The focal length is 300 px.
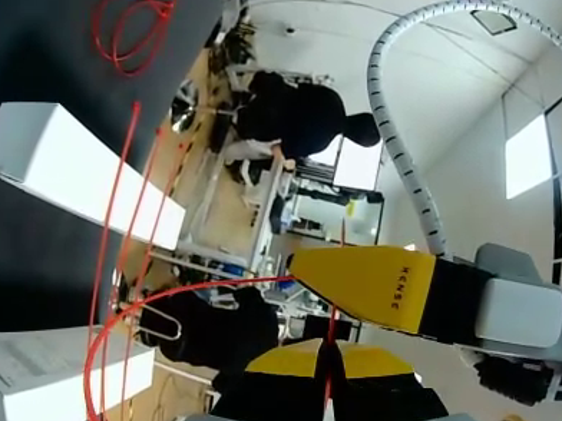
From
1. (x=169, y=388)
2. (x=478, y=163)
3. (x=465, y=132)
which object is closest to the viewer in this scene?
(x=169, y=388)

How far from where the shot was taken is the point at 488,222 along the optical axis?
7.739ft

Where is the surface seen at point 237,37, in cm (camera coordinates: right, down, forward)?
(-41.8, -143.9, 224.0)

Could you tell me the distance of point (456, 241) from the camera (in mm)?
2960

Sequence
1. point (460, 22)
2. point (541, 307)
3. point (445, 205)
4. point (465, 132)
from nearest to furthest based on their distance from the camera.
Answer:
point (541, 307) → point (460, 22) → point (465, 132) → point (445, 205)

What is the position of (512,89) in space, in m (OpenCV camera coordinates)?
(2.208, -1.220, 2.139)

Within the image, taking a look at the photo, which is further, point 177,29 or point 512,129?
point 512,129

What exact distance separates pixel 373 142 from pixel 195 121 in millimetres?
1321

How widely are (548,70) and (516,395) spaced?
110.61 inches

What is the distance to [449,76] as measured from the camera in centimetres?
241.9

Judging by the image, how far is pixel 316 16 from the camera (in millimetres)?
2227

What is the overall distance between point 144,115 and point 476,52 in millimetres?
2741

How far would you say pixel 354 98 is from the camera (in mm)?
3247

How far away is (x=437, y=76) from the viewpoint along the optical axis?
2.476m

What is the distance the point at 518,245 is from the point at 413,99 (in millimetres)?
1953

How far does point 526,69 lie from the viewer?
1851mm

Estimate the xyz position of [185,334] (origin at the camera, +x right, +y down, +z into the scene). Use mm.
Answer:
(-469, 577, 1303)

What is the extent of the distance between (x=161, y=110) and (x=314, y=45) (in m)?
2.596

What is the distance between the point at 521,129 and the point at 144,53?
111.77 inches

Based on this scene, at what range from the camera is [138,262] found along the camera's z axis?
1814mm

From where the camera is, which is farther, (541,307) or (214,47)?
(214,47)

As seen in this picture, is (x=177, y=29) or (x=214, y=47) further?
(x=214, y=47)

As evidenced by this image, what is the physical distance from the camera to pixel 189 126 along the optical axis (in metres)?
2.101
